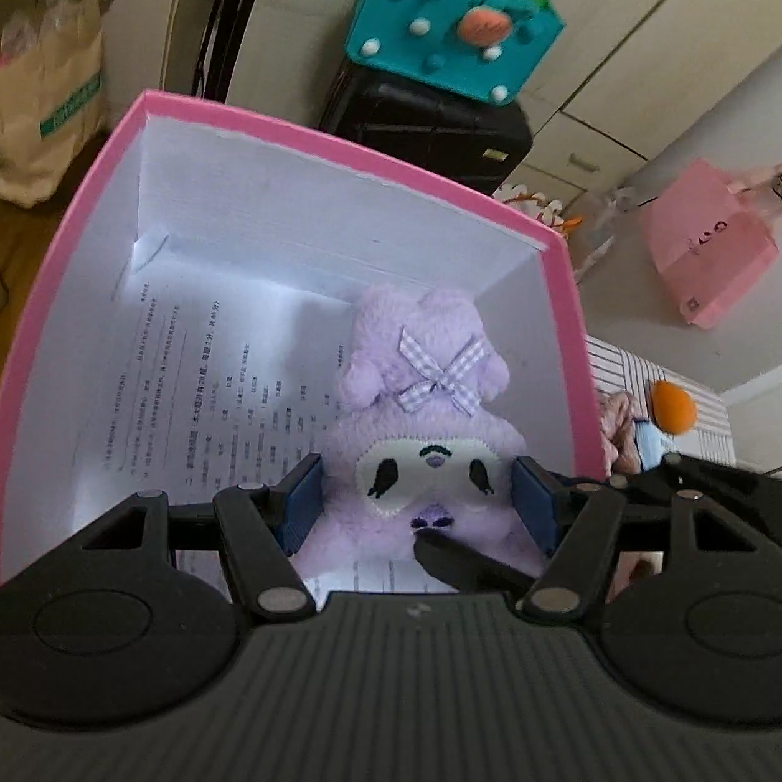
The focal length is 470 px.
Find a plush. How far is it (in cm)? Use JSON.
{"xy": [415, 454], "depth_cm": 14.7}
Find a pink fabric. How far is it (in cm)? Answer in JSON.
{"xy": [152, 103], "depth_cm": 14.0}
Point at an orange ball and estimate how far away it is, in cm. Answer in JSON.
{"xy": [675, 412], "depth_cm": 36.5}
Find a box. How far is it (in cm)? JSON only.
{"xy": [183, 330], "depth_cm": 21.9}
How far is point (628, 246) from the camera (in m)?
1.113
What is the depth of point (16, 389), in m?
0.090
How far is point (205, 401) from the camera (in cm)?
21.2
